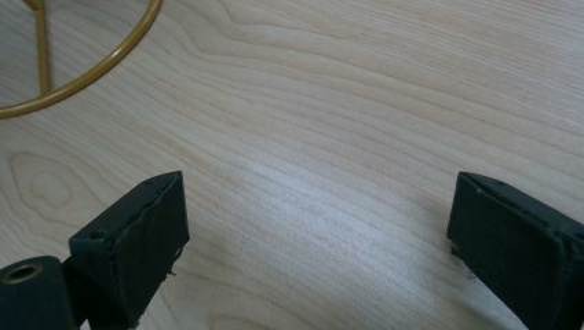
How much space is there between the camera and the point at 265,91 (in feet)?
0.455

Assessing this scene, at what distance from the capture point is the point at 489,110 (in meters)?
0.121

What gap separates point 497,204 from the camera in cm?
6.9

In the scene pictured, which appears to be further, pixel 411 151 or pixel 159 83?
pixel 159 83

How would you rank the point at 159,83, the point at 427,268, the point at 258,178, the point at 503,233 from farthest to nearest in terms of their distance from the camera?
the point at 159,83, the point at 258,178, the point at 427,268, the point at 503,233

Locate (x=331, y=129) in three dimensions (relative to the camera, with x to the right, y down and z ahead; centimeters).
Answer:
(1.7, -1.5, 12.6)

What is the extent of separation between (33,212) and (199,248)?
78mm

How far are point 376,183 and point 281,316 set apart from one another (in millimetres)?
58

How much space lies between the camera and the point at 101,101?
0.149 metres

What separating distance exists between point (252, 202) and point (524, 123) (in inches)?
4.38

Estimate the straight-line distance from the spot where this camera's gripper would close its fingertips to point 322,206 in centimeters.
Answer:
1.0

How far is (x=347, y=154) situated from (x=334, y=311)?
0.189 feet

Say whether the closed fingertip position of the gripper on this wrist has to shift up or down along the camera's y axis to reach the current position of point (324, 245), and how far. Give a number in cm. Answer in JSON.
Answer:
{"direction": "down", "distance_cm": 2.2}

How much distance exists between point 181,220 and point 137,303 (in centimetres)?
2.4

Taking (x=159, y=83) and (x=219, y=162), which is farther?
(x=159, y=83)

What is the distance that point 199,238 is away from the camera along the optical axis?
114 millimetres

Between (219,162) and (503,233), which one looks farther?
(219,162)

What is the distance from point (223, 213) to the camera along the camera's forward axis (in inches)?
4.59

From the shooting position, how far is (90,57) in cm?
16.3

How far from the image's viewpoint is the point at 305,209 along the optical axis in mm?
114

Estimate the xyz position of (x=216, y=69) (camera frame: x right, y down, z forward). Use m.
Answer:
(-0.037, -0.047, 0.148)

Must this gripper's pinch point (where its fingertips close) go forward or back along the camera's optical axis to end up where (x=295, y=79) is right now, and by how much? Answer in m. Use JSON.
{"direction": "forward", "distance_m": 0.027}

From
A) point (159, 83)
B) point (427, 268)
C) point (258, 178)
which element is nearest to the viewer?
point (427, 268)

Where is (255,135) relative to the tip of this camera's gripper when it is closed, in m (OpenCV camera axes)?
(-0.024, -0.019, 0.017)

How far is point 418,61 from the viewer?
13.5 cm

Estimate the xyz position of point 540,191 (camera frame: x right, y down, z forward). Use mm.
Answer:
(88, 10, 105)

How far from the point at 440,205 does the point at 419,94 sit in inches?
1.95
